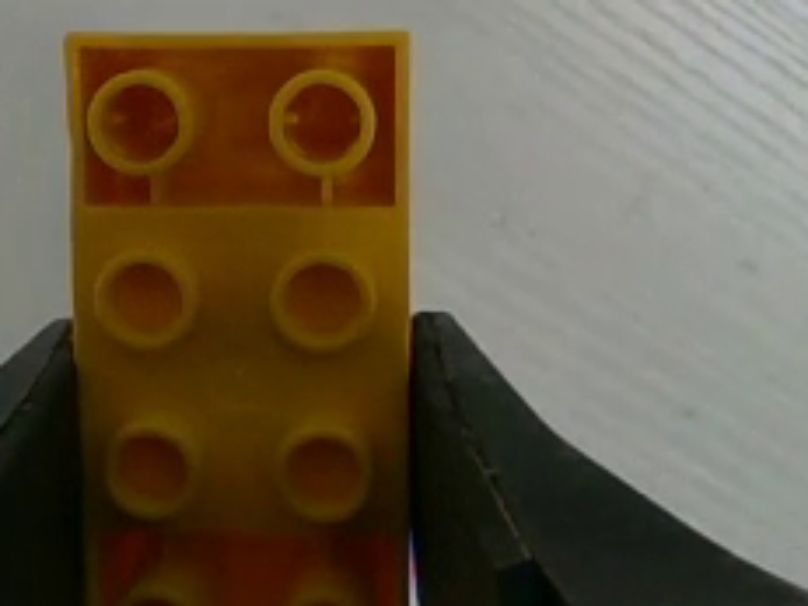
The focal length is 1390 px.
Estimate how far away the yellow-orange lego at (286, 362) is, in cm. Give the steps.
Physical size: about 3.1 cm
Endpoints: (78, 362), (407, 362)
Size in the image = 407 - 78 = 329 px
Depth = focal length * physical size / size in the image = 1390 * 3.1 / 329 = 13.1 cm
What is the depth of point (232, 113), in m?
0.13
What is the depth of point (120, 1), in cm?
25.7
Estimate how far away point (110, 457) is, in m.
0.13
